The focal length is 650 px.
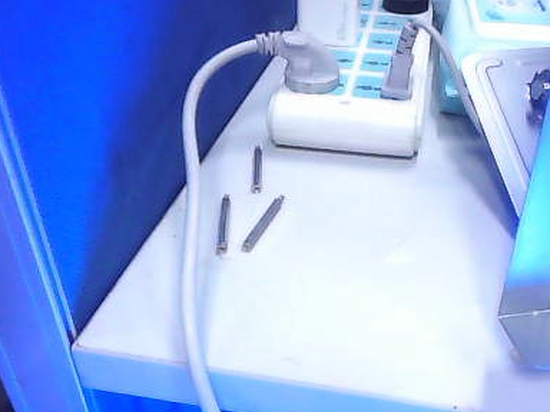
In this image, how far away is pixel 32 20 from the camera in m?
0.248

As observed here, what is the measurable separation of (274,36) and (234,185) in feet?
0.326

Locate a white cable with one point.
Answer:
(199,366)

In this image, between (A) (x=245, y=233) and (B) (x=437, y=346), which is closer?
(B) (x=437, y=346)

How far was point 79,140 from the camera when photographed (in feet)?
0.930

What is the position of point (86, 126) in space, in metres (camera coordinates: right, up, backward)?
(-0.079, 0.033, -0.287)

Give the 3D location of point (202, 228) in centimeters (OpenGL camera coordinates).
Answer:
(-3.8, -1.2, -35.1)

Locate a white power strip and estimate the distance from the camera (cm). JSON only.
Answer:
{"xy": [355, 83], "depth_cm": 42.5}

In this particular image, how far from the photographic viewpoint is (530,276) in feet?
0.857

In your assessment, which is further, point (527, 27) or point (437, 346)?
point (527, 27)

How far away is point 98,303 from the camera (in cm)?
30.8

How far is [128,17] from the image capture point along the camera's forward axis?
1.029ft

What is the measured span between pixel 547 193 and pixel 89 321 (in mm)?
205

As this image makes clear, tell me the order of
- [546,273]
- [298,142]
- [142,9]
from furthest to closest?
1. [298,142]
2. [142,9]
3. [546,273]

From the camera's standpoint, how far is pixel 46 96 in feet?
0.854

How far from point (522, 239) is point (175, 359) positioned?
0.153 metres

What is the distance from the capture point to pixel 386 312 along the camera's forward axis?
0.292 meters

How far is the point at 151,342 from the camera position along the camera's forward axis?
28.7 centimetres

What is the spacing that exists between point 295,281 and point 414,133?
131 millimetres
